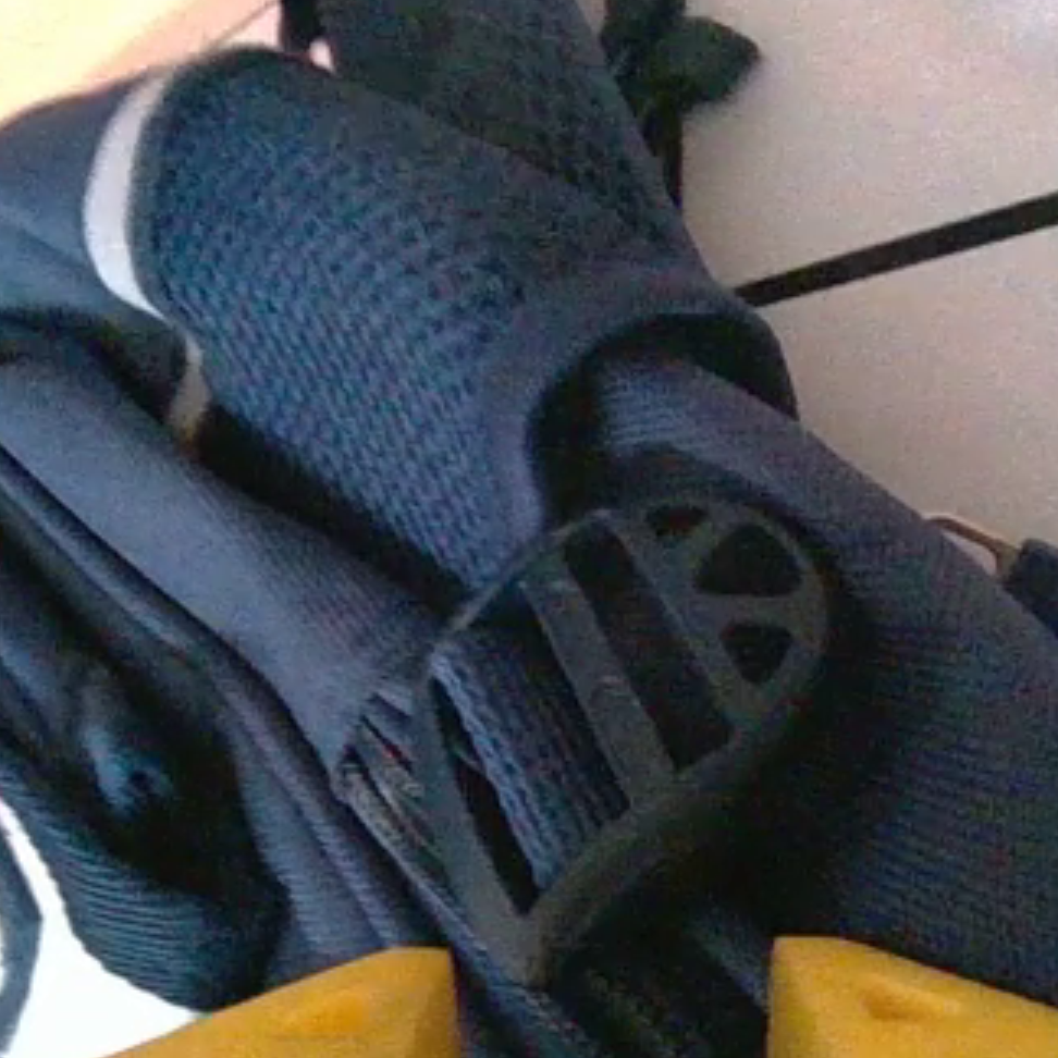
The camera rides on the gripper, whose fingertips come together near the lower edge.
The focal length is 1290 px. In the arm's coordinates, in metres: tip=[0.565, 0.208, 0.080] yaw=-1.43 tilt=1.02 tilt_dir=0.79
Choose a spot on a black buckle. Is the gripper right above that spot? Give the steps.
Black buckle: pixel (628, 687)
Going straight down, the gripper lands at: (661, 1007)
Offset right in the picture ≈ 0.006 m, ignoring height (the point only appears left of the landing spot because of the viewpoint)
Offset up in the picture ≈ 0.022 m
Picture right, in the arm's axes = (cos(yaw), sin(yaw)) = (cos(-1.43), sin(-1.43)) = (0.140, -0.990)
Picture up, in the arm's axes = (-sin(yaw), cos(yaw)) = (0.990, 0.140)
Move = offset right · picture right + offset up · picture up = 0.006 · (0.140, -0.990) + 0.022 · (0.990, 0.140) = (0.023, -0.003) m
Target = tip + move = (0.565, 0.208) + (0.023, -0.003) = (0.588, 0.205) m
Distance to move = √(0.023² + (-0.003)²) = 0.023 m
Lined up (within 0.02 m)? 0.023 ≥ 0.02, so no
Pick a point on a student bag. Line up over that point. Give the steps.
Student bag: pixel (1004, 752)
Going straight down, the gripper lands at: (661, 1007)
Offset right in the picture ≈ 0.026 m
Offset up in the picture ≈ 0.018 m
Picture right, in the arm's axes = (cos(yaw), sin(yaw)) = (cos(-1.43), sin(-1.43)) = (0.140, -0.990)
Picture up, in the arm's axes = (-sin(yaw), cos(yaw)) = (0.990, 0.140)
Move = offset right · picture right + offset up · picture up = 0.026 · (0.140, -0.990) + 0.018 · (0.990, 0.140) = (0.021, -0.023) m
Target = tip + move = (0.565, 0.208) + (0.021, -0.023) = (0.586, 0.185) m
Distance to move = √(0.021² + (-0.023)²) = 0.031 m
Lined up before moving (within 0.02 m)? 0.031 ≥ 0.02, so no
